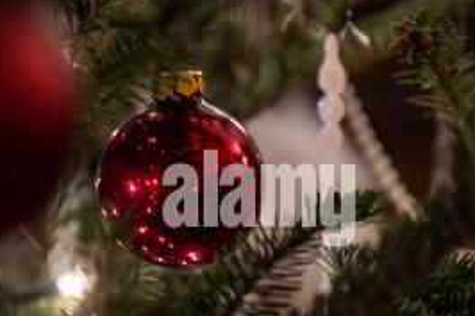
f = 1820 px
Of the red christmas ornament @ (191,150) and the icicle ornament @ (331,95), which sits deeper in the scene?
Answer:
icicle ornament
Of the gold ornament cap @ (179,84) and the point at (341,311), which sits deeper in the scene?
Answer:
gold ornament cap @ (179,84)
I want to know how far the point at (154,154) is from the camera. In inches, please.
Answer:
24.6
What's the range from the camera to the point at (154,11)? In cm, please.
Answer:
65.6
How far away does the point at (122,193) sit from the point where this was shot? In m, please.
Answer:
0.623
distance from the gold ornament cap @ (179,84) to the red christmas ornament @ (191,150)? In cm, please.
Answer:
2.7
